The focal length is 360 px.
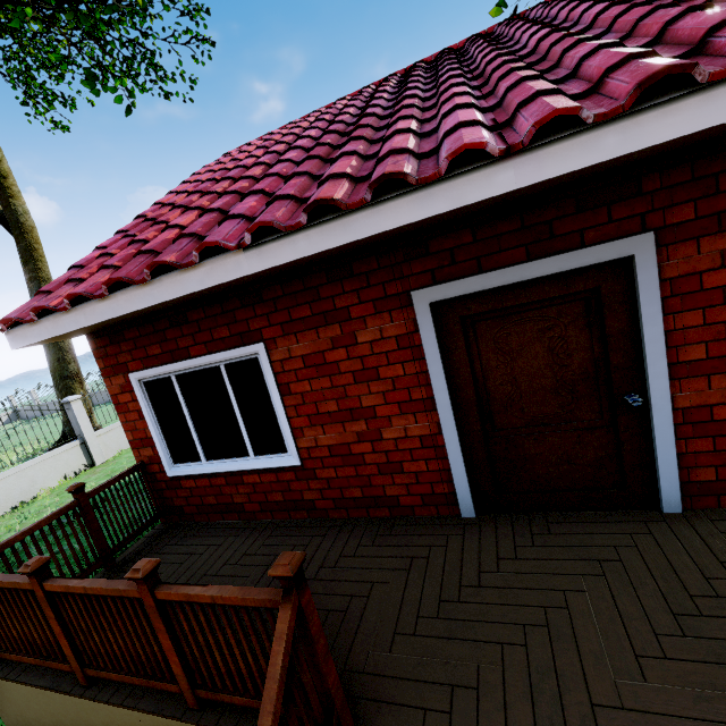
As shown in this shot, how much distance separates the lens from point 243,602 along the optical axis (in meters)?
1.96

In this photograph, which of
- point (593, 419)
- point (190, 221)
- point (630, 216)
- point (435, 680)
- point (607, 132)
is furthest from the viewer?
point (190, 221)

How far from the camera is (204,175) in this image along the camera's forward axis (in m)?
6.24

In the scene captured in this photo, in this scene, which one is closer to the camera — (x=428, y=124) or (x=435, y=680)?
(x=435, y=680)

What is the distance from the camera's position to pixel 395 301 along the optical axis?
325 cm

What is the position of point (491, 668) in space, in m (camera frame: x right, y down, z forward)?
(0.77, 1.83, 2.17)

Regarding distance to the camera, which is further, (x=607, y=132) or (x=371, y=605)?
(x=371, y=605)

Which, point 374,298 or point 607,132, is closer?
point 607,132

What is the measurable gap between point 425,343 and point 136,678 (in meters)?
3.26

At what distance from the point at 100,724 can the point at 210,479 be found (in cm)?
220

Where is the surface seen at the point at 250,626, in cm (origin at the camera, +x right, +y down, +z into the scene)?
(-63, 147, 203)

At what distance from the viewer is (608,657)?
2076 millimetres

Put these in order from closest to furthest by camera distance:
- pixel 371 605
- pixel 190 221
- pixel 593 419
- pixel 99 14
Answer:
pixel 371 605
pixel 593 419
pixel 190 221
pixel 99 14

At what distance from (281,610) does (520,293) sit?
8.88ft

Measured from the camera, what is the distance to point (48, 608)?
8.60 feet

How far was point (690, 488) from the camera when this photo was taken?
291 cm

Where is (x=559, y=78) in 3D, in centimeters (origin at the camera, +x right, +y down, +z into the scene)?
(146, -211, 269)

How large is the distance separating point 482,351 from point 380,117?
10.2ft

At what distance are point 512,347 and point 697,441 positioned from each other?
1.54m

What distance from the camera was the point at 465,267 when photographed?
300 cm

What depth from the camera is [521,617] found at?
7.98 ft

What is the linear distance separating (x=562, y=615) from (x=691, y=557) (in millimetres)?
1050

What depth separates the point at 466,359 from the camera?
3219 mm
